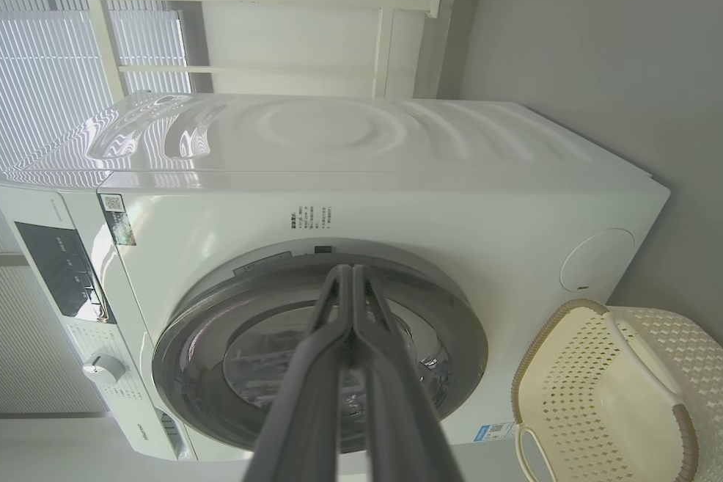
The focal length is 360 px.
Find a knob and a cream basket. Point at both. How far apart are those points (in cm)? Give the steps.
Knob: at (103, 369), depth ≈ 55.2 cm
Cream basket: at (640, 407), depth ≈ 51.9 cm
Gap across the image ≈ 81.9 cm
Depth gap = 55.2 - 51.9 = 3.3 cm
Distance = √(gap across the image² + depth gap²) = √(81.9² + 3.3²) = 82.0 cm
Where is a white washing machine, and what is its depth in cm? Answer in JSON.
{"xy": [187, 213], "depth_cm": 40.8}
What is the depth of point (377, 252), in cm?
43.6
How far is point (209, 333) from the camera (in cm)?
43.9
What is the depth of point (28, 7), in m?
1.086
